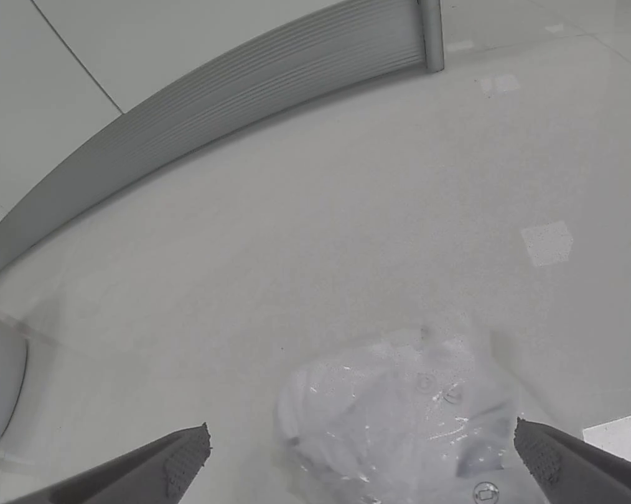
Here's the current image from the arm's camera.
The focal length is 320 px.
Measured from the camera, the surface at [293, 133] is 36.3cm away.
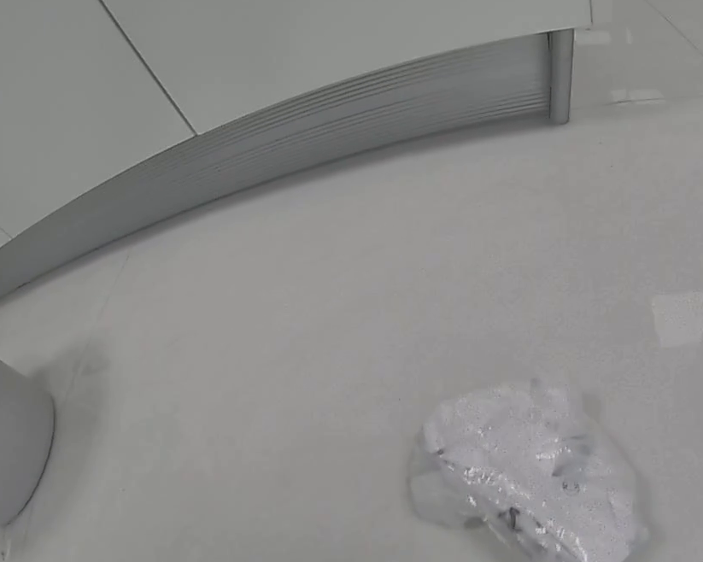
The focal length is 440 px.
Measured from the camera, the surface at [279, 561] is 25.5cm away.
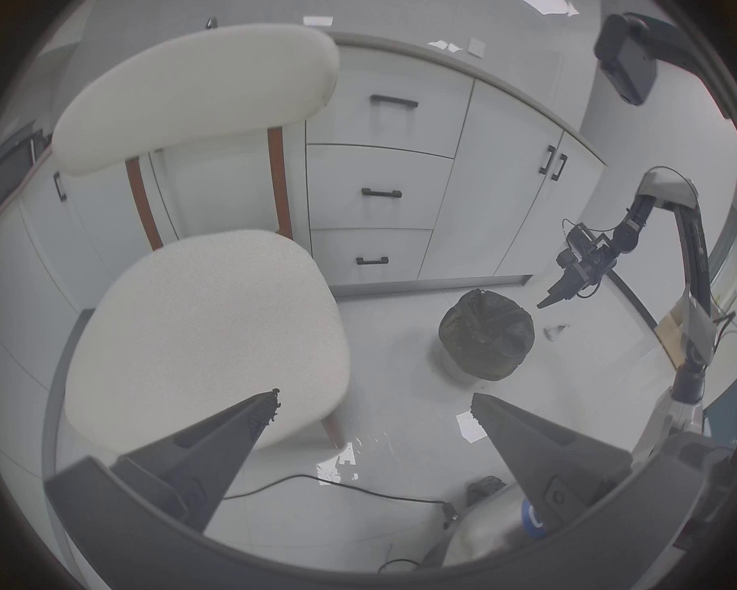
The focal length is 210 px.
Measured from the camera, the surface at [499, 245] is 72.5cm away.
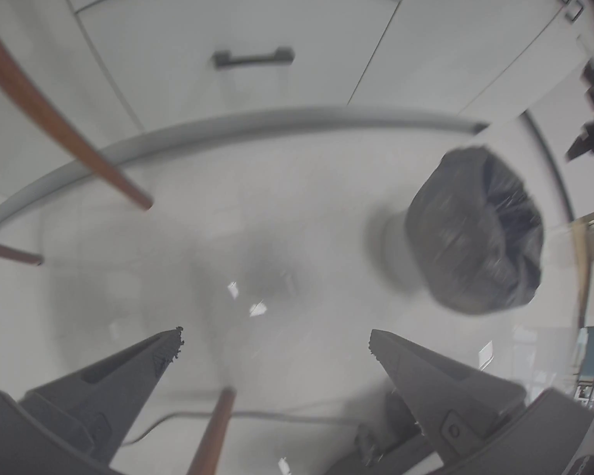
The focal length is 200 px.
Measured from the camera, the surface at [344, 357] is 36.1cm away.
